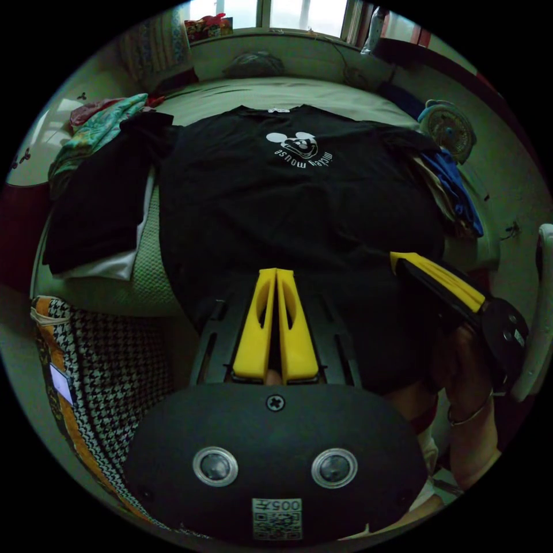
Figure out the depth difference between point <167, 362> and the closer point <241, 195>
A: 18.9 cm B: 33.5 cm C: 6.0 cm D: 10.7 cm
B

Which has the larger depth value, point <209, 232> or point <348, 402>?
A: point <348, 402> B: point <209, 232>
B

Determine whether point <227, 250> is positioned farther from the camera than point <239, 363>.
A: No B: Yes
B

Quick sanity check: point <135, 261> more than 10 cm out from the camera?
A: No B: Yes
B

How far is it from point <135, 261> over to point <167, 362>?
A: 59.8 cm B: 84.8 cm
A

